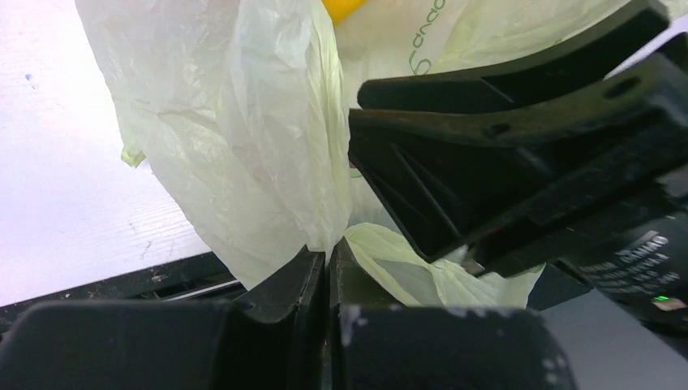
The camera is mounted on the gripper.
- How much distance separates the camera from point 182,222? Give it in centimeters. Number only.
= 27.3
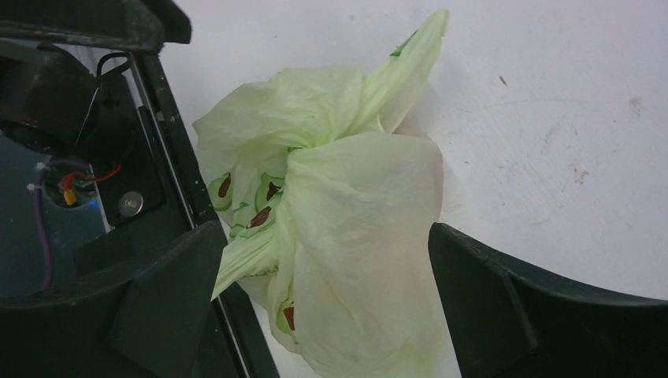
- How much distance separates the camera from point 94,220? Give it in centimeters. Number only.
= 39.2
